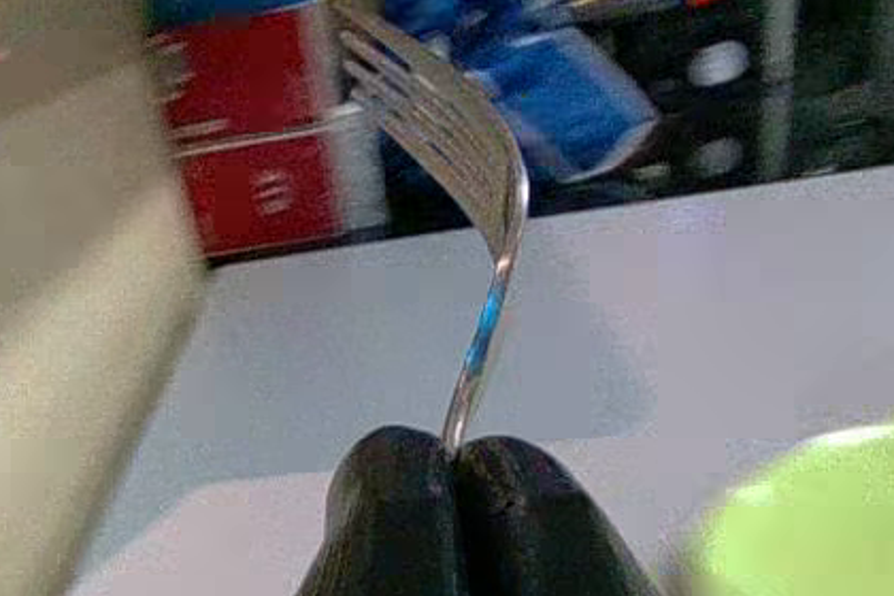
Measured across, the red box @ 260,192 comes to fourteen centimetres.
By my estimate, the red box @ 260,192 is eighty-two centimetres from the camera.
